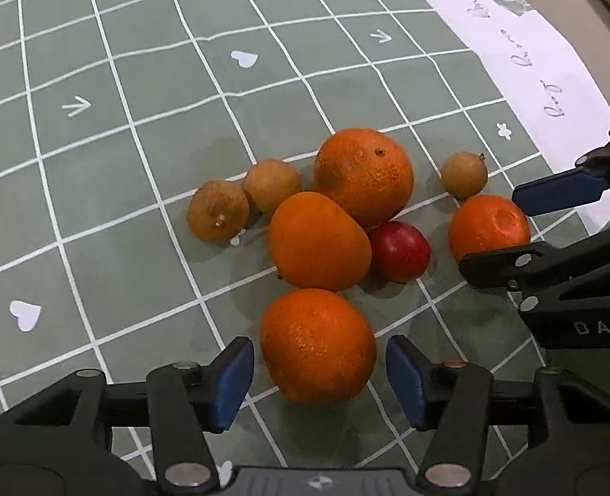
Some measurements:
From the camera, how far is the red fruit @ (399,252)? (Unit: inches)
7.7 in
I want to know how far the green checked cloth @ (19,94) is from the camera. (Unit: inches)
7.6 in
Which would the camera see as farther away: the spot at pixel (597,426) or the spot at pixel (203,238)?
The spot at pixel (203,238)
If you measured straight from the red fruit @ (399,252) to the green checked cloth @ (19,94) with a ruler, what would you get? (Unit: inches)
8.5 in
What's the distance from my viewpoint to the spot at pixel (320,295)? (Unit: inches)
6.4 in
Estimate the camera's range to the spot at pixel (584,194). (Unit: inches)
7.0 in
Please estimate how far the spot at pixel (320,295) lies from the spot at pixel (584,194). (Unit: inches)
5.3 in
